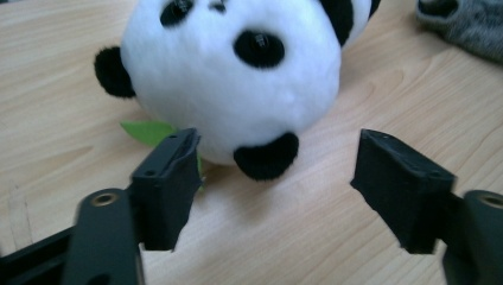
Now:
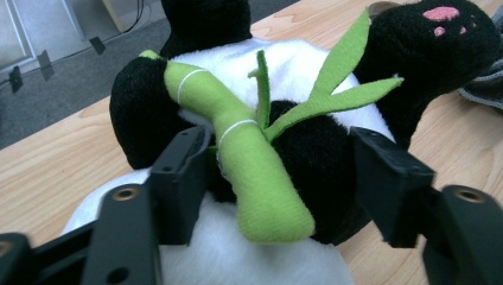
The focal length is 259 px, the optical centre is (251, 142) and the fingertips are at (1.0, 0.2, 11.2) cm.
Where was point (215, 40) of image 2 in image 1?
out of view
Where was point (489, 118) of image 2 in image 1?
[434, 39]
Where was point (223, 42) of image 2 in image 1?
out of view
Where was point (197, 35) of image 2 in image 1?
out of view
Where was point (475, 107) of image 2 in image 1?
[426, 32]
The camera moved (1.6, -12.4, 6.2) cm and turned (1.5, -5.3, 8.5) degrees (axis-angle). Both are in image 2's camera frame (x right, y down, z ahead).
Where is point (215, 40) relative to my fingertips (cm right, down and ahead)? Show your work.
In image 1: out of view, so can't triangulate
Depth ≈ 12.2 cm
Right of the camera = (x - centre x) × depth / focal length = (215 - 251) × 12.2 / 259 = -1.7 cm
Down from the camera = (y - centre y) × depth / focal length = (40 - 142) × 12.2 / 259 = -4.8 cm
Offset = (right, down, depth) - fingertips = (-1.7, -4.8, 12.2) - (1.0, 0.2, 11.2) = (-2.7, -5.0, 1.0) cm
Between the fingers? no
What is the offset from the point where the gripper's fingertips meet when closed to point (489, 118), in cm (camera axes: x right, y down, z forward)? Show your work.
In image 1: (434, 39)
Lens distortion: small
With the camera's turn undone = (434, 39) rotated by (-1.5, 5.3, -8.5) degrees = (452, 11)
Shift in y = 11 - 118 = -107 px
Pixels from centre = 11 - 142 = -131 px
Depth = (focal length × move down - pixels from centre × move ahead) / shift = (259 × (-12.4) - (-131) × 6.2) / (-107) = (-3211.6 - (-812.2)) / (-107) = -2399.4 / (-107) = 22.4 cm
Right of the camera ≈ 20.8 cm
Down from the camera ≈ -2.2 cm
Offset = (right, down, depth) - fingertips = (20.8, -2.2, 22.4) - (1.0, 0.2, 11.2) = (19.8, -2.4, 11.2) cm
Between the fingers? no
